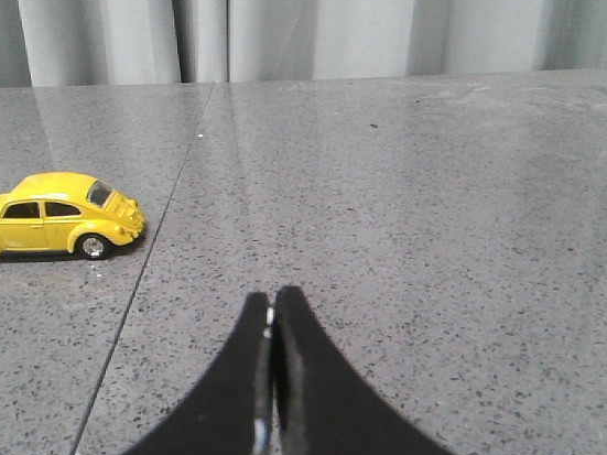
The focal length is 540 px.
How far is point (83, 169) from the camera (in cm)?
43.8
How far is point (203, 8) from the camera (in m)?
0.654
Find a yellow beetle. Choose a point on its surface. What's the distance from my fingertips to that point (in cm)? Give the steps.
Where the fingertips would meet: at (283, 331), depth ≈ 11.7 cm
Yellow beetle: at (56, 212), depth ≈ 30.5 cm
Ahead = object depth - fingertip depth = 30.5 - 11.7 = 18.8 cm
Right of the fingertips ≈ -12.2 cm
Down from the fingertips ≈ -1.5 cm
Straight-line distance = √(ahead² + right² + down²) = √(18.8² + (-12.2)² + (-1.5)²) = 22.5 cm
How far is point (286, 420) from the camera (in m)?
0.083
